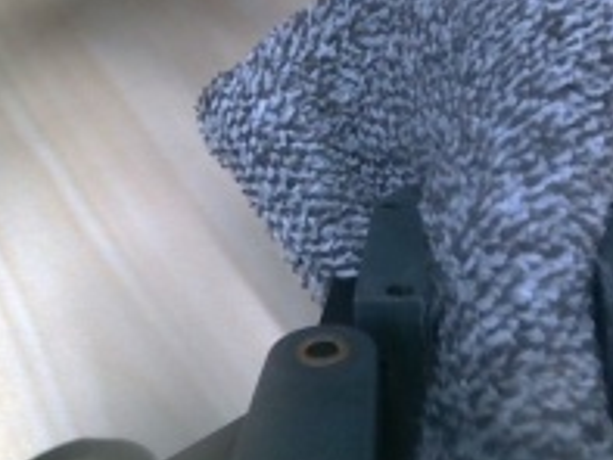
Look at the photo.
So how far is the spot at pixel [598, 299] from the spot at pixel [157, 390] in inches? Roughly is fine. Number only. -> 4
What depth does the camera see the spot at pixel [57, 166] at in inches? Roughly is fine. Number only. -> 8
From this vantage point, how far off is the spot at pixel [91, 231] in inches? Roughly is fine. Number only. -> 7
From where the camera stands, is the spot at pixel [605, 181] or the spot at pixel [222, 321] closer? -> spot at pixel [605, 181]
What's the depth of the spot at pixel [598, 299] in this frame in inches? Roughly is fine. Number only. -> 3
How far off is the spot at pixel [157, 390] from whoever took this picture in inches? Roughly is fine. Number only. -> 6
